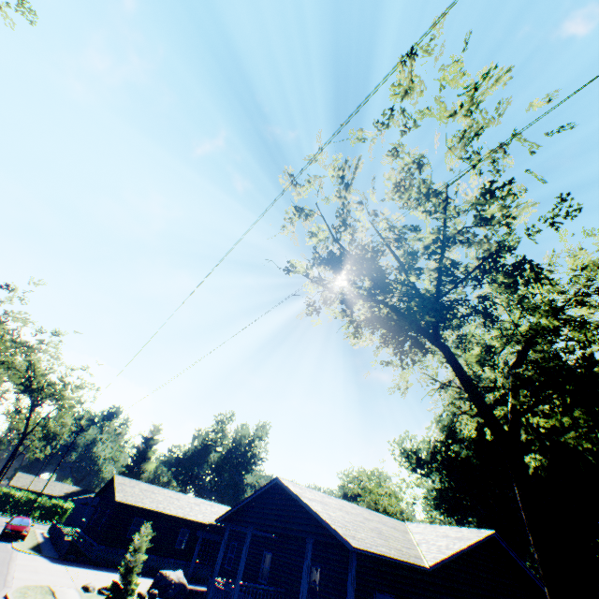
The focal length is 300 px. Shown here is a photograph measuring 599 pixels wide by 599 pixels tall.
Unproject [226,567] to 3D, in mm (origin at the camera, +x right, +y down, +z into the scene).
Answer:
(-5746, 20970, 23422)

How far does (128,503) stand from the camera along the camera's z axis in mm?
28688

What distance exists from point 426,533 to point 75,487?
7877cm

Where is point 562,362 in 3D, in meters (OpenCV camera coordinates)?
(9.66, 2.32, 10.98)

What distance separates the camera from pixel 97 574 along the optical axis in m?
22.0

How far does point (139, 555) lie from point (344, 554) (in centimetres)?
1166

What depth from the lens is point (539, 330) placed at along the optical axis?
12.3 m

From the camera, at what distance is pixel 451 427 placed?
2989cm

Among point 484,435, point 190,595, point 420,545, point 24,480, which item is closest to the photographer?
point 420,545

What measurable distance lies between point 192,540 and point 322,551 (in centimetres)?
2168

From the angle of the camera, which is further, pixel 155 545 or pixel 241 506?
pixel 155 545

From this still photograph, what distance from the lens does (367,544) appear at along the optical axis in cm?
1138

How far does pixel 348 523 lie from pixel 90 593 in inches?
636

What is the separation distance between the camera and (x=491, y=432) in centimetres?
920

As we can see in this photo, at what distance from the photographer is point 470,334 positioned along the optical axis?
620 inches

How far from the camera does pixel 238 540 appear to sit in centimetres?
2400

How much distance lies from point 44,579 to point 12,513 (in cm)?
4410

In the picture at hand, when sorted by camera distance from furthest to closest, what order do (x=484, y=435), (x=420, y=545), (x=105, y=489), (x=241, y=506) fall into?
(x=105, y=489) → (x=484, y=435) → (x=241, y=506) → (x=420, y=545)

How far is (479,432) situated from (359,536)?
897 inches

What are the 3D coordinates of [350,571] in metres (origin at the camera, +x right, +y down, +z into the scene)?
(1.83, 9.75, 10.74)

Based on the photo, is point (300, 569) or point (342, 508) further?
point (300, 569)

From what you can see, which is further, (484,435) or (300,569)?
(484,435)

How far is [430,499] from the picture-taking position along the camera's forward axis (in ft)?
118
